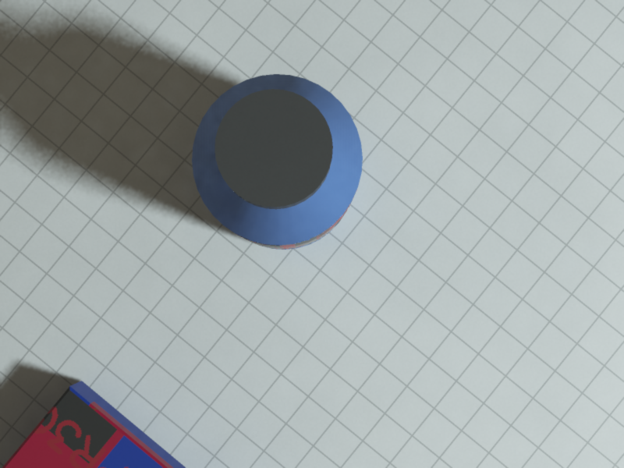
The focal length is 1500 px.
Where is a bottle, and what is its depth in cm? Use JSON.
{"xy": [278, 161], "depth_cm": 38.1}
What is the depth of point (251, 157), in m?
0.381
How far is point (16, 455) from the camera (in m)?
0.474
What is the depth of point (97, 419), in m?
0.474
